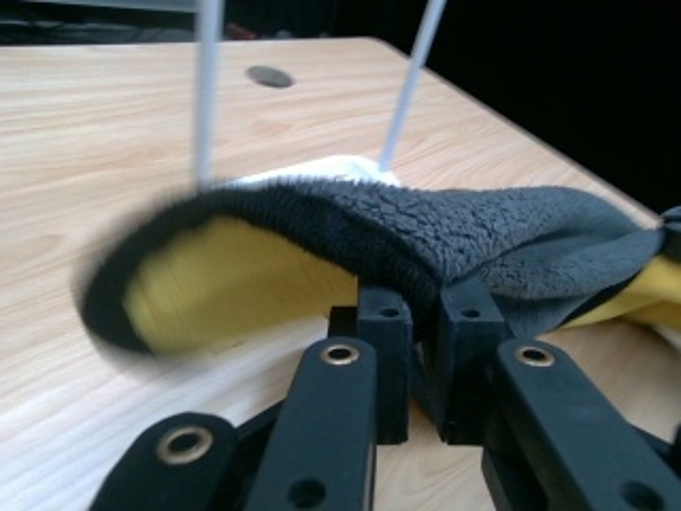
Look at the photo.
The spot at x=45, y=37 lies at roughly 1686 mm from the camera.
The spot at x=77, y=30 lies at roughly 1777 mm from the camera.
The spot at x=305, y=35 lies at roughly 2454 mm from the camera.
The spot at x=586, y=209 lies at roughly 184 mm from the camera.
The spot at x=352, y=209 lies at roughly 100 mm from the camera.
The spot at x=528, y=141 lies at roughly 542 mm from the camera.
